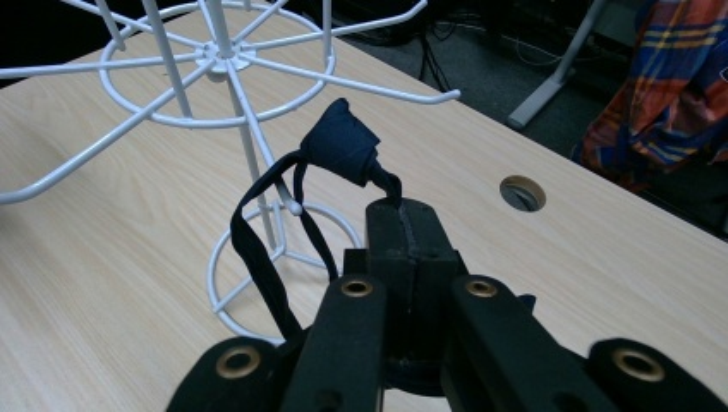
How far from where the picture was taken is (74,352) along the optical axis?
28.0cm

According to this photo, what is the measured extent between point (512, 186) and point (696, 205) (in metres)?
1.303

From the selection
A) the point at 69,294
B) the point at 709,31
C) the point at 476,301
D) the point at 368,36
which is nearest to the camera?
the point at 476,301

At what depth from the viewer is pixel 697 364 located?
1.001ft

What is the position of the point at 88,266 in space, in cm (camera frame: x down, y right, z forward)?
(5.3, -23.8, 32.1)

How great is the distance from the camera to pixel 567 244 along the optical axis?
1.197 feet

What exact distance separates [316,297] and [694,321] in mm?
333

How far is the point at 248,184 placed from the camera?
38.2 centimetres

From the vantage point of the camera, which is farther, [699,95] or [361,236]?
[699,95]

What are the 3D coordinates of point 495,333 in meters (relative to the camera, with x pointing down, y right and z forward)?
(0.021, 0.022, 0.061)

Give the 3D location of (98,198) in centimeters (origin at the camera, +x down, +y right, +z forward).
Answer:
(-0.7, -25.9, 36.3)

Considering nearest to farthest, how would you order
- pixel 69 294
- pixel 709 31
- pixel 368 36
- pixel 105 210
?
pixel 69 294 < pixel 105 210 < pixel 709 31 < pixel 368 36

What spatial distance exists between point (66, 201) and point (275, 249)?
223 millimetres

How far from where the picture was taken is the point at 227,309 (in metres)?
0.305

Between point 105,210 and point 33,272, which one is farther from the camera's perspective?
point 105,210

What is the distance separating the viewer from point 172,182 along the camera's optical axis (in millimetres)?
378

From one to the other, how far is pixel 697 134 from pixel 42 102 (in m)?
1.043

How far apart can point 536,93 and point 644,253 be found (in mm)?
1294

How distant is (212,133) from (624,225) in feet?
1.491

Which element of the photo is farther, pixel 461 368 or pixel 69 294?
pixel 69 294

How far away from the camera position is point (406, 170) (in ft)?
1.335

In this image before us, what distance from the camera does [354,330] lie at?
6.3 cm

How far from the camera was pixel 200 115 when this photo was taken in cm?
43.7
